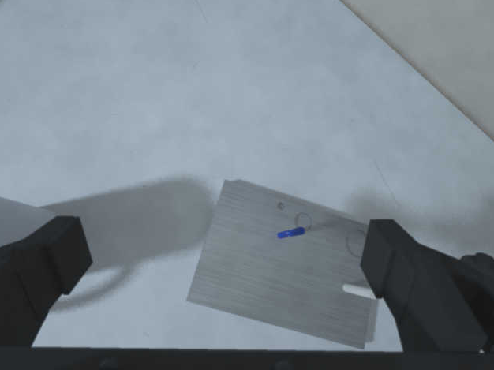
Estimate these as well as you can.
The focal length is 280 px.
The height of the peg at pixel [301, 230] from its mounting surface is 6.0 cm.
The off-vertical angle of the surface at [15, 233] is 0 degrees.
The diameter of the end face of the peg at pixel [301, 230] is 0.6 cm.
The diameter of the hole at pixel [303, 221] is 1.8 cm.
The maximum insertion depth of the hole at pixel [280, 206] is 0.4 cm.
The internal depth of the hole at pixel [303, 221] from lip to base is 0.4 cm.
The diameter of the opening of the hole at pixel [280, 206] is 0.7 cm.
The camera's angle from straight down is 16 degrees.
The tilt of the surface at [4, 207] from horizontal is 90 degrees.
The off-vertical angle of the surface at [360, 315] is 90 degrees.
